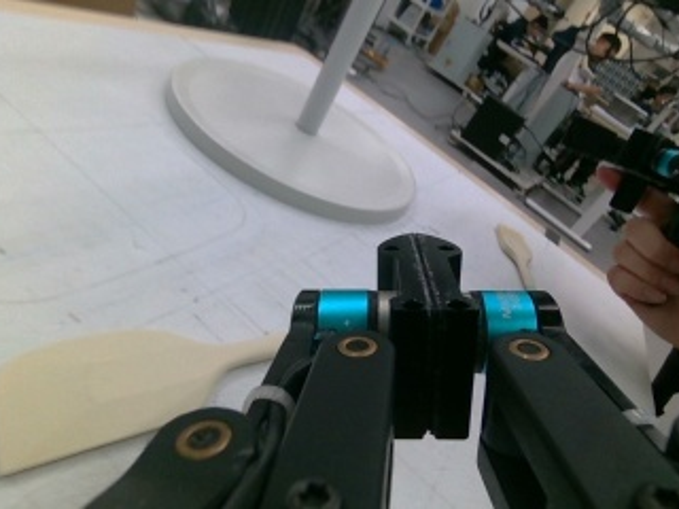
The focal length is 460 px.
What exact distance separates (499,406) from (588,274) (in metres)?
0.48

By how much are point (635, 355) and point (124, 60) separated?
46.8cm

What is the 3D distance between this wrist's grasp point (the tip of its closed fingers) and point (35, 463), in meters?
0.11

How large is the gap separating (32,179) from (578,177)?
12.725 ft

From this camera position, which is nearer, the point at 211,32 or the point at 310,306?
the point at 310,306

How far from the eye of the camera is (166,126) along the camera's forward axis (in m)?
0.30

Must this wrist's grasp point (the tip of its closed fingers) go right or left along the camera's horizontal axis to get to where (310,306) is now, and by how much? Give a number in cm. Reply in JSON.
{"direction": "left", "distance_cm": 2.3}

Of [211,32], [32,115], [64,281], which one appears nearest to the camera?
[64,281]

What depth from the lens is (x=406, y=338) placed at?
7.6 centimetres

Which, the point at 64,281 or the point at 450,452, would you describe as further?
the point at 450,452

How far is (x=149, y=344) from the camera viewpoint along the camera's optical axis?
174 mm

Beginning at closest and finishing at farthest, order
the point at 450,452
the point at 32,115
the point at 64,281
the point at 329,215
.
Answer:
1. the point at 64,281
2. the point at 450,452
3. the point at 32,115
4. the point at 329,215

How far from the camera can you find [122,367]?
161 mm

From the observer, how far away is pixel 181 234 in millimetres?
230

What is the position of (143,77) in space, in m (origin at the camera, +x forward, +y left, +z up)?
(0.337, 0.139, 0.126)

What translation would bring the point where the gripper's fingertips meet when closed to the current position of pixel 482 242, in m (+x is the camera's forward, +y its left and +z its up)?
(0.289, -0.110, 0.018)

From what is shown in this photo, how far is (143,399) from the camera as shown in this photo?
0.511 feet

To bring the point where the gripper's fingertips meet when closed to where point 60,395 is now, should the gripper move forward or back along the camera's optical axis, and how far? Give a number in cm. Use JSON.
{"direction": "forward", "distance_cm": 3.3}

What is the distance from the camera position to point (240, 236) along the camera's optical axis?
25.0 cm

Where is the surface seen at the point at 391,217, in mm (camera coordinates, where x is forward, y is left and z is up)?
(343, -39, 28)

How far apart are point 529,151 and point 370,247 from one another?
10.729ft

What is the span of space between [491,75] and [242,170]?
4.46 m

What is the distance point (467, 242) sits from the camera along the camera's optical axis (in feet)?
1.27

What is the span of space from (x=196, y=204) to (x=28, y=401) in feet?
0.44

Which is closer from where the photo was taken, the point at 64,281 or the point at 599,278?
the point at 64,281

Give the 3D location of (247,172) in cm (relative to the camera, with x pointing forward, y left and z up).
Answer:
(29.0, 5.6, 5.1)

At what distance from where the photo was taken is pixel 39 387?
14.5 cm
